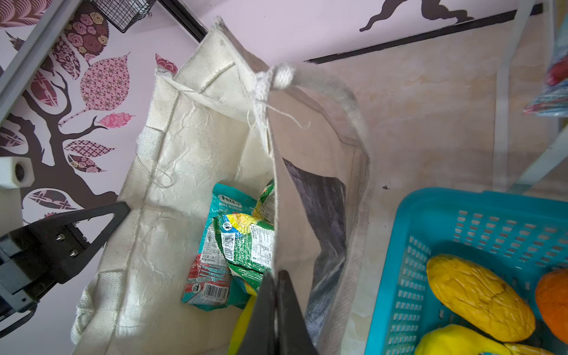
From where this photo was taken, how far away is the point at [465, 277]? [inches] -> About 8.1 in
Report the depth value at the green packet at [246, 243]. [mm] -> About 250 mm
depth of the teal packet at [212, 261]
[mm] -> About 283 mm
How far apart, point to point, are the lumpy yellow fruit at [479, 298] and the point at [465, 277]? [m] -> About 0.017 m
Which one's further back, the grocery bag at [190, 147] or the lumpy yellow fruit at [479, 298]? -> The grocery bag
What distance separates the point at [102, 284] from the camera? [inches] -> About 8.8 in
